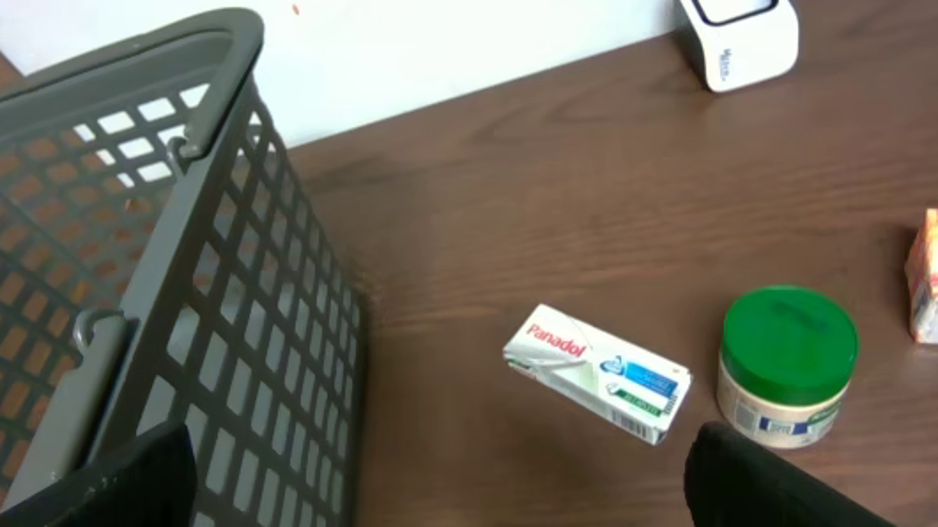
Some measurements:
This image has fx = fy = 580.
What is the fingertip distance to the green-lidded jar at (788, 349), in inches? 11.1 in.
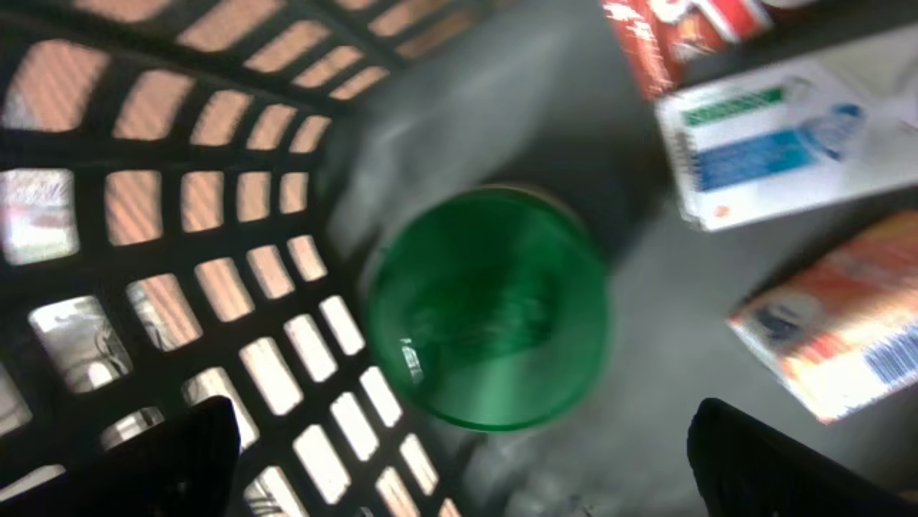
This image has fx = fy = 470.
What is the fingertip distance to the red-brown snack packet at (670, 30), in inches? 5.8 in.
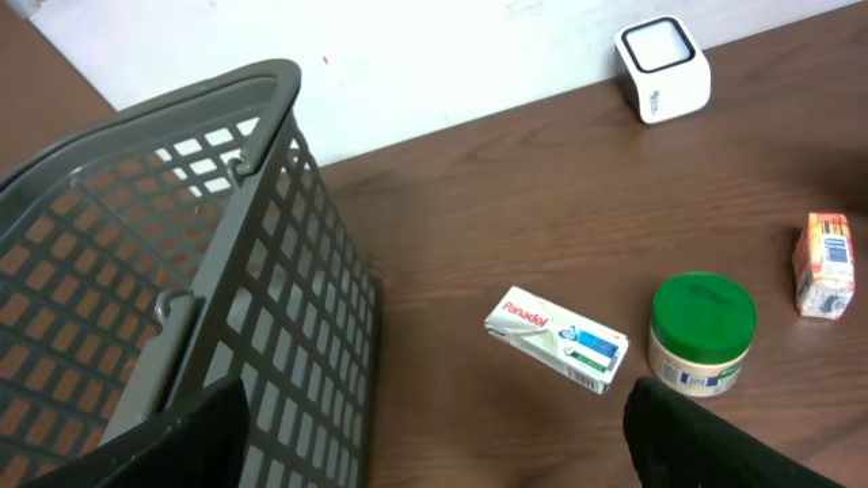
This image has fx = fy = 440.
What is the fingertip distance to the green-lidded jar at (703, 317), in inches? 11.2 in.
